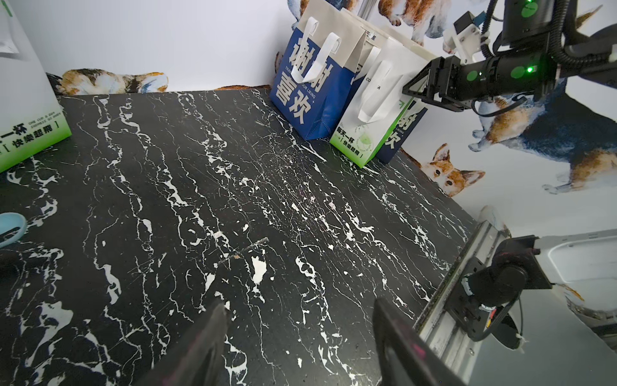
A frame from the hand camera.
Question: How far back from the lens is the spot at (120, 331)? A rough figure will do.
Answer: 250 millimeters.

Question: Assess if the spot at (199, 87) is at a larger distance from the camera than the spot at (389, 327).
Answer: Yes.

Question: Tell me how far into the scene the spot at (282, 68) sits, measured from the camera. A rough figure will do.
Answer: 593 millimeters.

Question: What's the range from the camera to the spot at (244, 33)? A rough figure will do.
Answer: 579 millimeters.

Question: Given 150 millimeters, is the spot at (66, 167) nearer the camera than that?
Answer: No.

